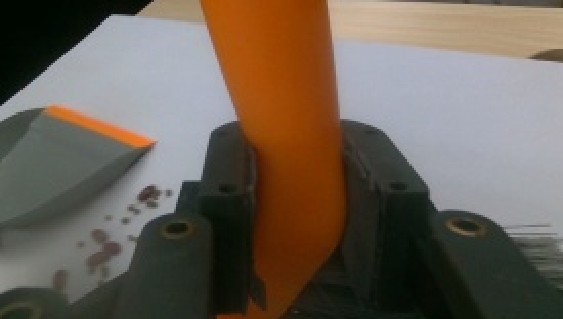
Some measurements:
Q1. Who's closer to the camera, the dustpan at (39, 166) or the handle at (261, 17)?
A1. The handle.

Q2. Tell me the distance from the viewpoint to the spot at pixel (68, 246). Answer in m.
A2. 0.336 m.

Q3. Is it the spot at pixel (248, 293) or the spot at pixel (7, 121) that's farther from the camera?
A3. The spot at pixel (7, 121).

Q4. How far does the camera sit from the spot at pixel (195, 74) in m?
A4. 0.453 m.

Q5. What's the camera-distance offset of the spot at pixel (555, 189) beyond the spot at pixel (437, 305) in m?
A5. 0.199 m.

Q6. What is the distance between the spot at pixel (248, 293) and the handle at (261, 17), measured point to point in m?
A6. 0.049 m.

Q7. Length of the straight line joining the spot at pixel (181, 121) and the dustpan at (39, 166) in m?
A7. 0.145 m.

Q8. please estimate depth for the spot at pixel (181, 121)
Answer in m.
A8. 0.406 m.

